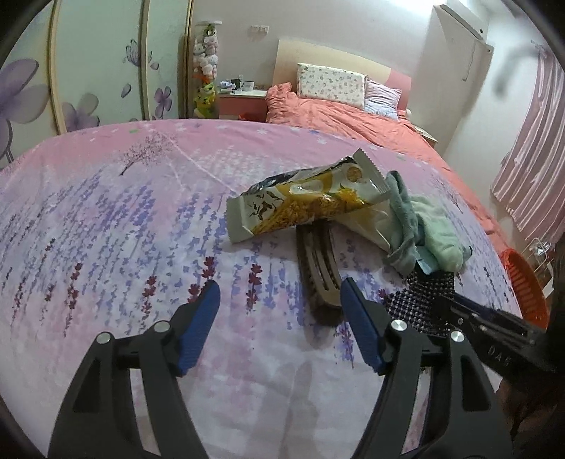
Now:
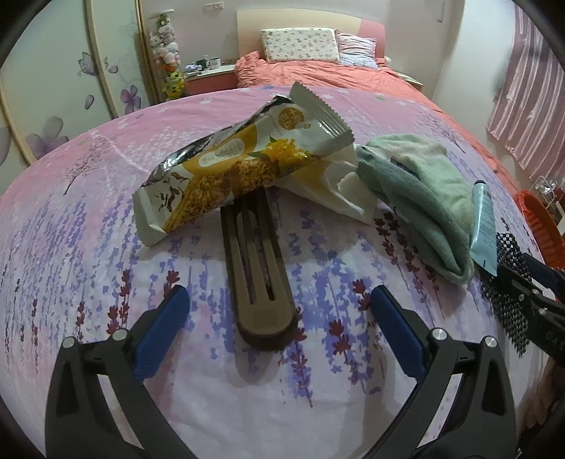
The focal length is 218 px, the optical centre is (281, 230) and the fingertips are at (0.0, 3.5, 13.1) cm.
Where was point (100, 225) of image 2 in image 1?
[174, 214]
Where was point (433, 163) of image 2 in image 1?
[436, 221]
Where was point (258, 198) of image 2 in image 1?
[324, 225]
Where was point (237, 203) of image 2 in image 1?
[313, 224]
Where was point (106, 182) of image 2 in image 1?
[175, 177]
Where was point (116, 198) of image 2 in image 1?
[190, 195]
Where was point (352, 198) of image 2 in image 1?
[385, 236]
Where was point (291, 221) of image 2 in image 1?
[341, 245]
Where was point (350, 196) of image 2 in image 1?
[384, 234]
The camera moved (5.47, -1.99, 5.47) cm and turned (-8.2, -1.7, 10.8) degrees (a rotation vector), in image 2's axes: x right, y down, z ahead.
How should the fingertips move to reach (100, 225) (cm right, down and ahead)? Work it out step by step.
Same point in image 1: (174, 214)
Lens distortion: too large to triangulate
Depth ≈ 14.0 cm
Right of the camera ≈ -15.7 cm
Down from the camera ≈ -0.4 cm
Offset = (right, down, depth) - fingertips = (-15.7, -0.4, 14.0) - (0.0, 3.5, 13.1) = (-15.7, -3.9, 0.9) cm
Between the fingers? no
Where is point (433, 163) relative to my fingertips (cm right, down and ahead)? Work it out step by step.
Same point in image 1: (436, 221)
Lens distortion: too large to triangulate
Depth ≈ 14.4 cm
Right of the camera ≈ 12.8 cm
Down from the camera ≈ -5.7 cm
Offset = (right, down, depth) - fingertips = (12.8, -5.7, 14.4) - (0.0, 3.5, 13.1) = (12.8, -9.2, 1.3) cm
Between the fingers? no
